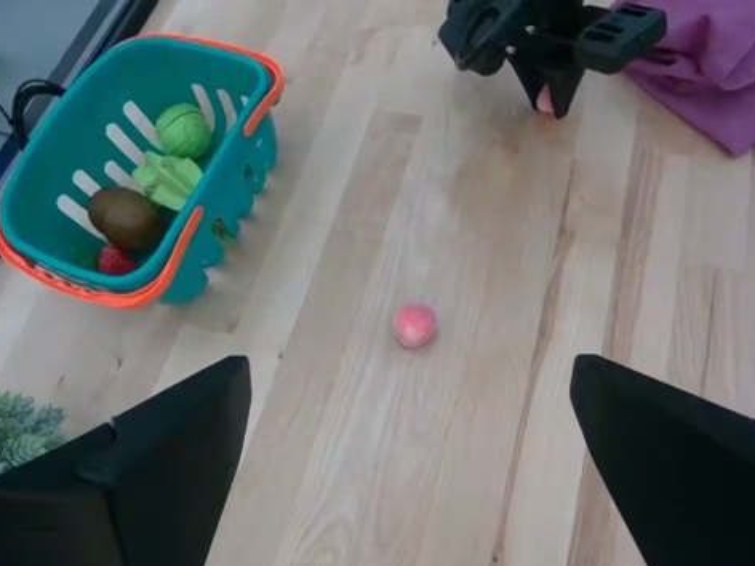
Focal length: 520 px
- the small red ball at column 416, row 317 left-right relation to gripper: Right
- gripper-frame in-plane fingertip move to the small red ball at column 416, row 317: Right by 1.0 inches; down by 3.7 inches
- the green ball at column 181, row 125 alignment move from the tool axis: Left by 7.1 inches; up by 1.5 inches
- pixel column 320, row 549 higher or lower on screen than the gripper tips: Lower
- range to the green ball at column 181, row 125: 18.3 inches
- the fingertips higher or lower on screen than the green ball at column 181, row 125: Lower
